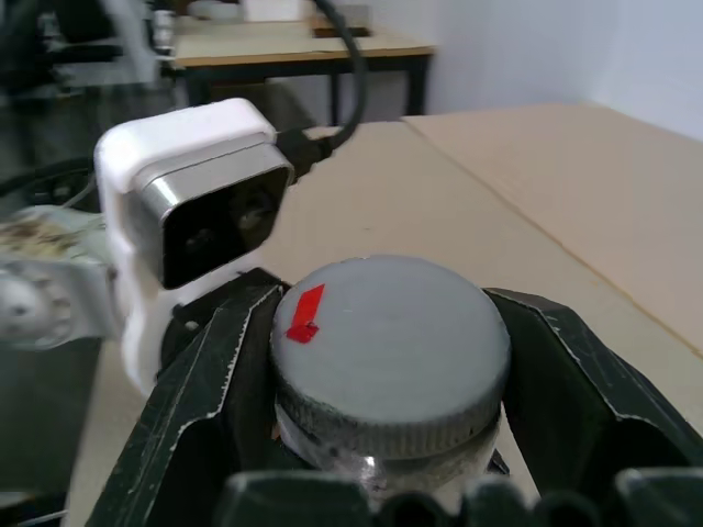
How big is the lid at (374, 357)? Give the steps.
Physical size ≈ 4.3 cm
Endpoints: (272, 357), (508, 357)
Size in the image = 508 − 272 = 236 px
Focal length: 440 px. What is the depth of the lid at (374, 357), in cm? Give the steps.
Depth = focal length × physical size ÷ size in the image = 440 × 4.3 ÷ 236 = 8.0 cm
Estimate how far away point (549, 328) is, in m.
0.072
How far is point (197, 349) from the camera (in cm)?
7.0
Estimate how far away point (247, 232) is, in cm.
13.8
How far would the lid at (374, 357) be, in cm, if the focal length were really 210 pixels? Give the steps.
Depth = focal length × physical size ÷ size in the image = 210 × 4.3 ÷ 236 = 3.8 cm
